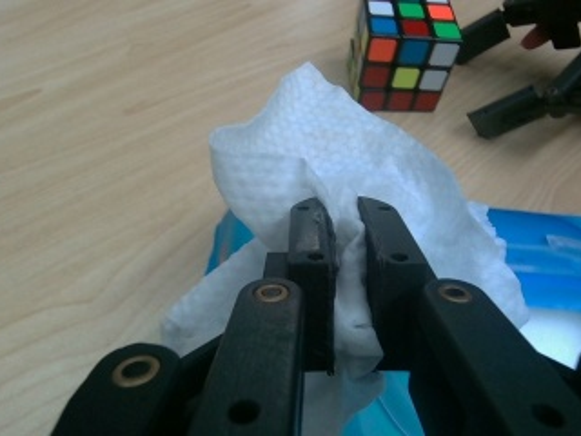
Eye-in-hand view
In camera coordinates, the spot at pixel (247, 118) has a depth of 0.259m.
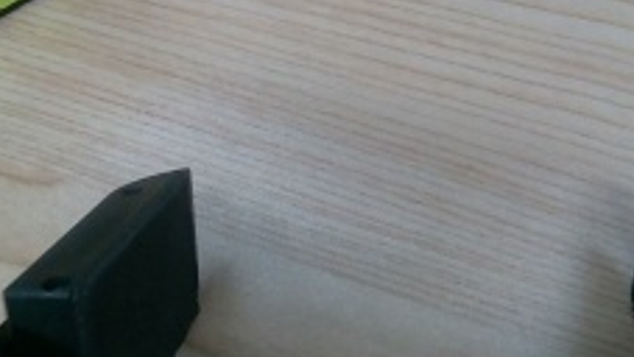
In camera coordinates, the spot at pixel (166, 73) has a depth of 0.128m.
